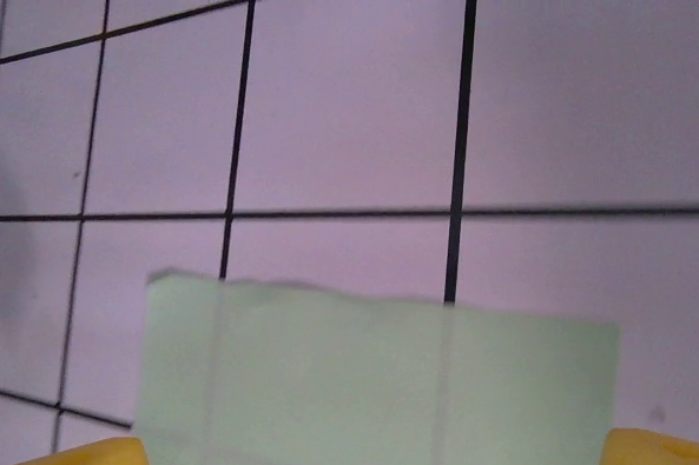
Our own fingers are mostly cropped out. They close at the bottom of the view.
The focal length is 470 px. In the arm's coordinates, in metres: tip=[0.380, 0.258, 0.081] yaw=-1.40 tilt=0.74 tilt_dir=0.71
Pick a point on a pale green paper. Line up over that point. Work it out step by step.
Pale green paper: at (320, 426)
Where the gripper would land: (457, 418)
Error right in the picture ~ -0.053 m
Error up in the picture ~ -0.005 m
Picture right, in the arm's axes = (cos(yaw), sin(yaw)) = (cos(-1.40), sin(-1.40)) = (0.170, -0.985)
Picture up, in the arm's axes = (-sin(yaw), cos(yaw)) = (0.985, 0.170)
Move = error right * picture right + error up * picture up = -0.053 * (0.170, -0.985) + (-0.005) * (0.985, 0.170) = (-0.014, 0.051) m
Goal = tip + move = (0.380, 0.258) + (-0.014, 0.051) = (0.366, 0.309) m
Distance to move = sqrt((-0.014)**2 + 0.051**2) = 0.053 m
Lined up before the move (within 0.02 m)? 0.053 >= 0.02, so no
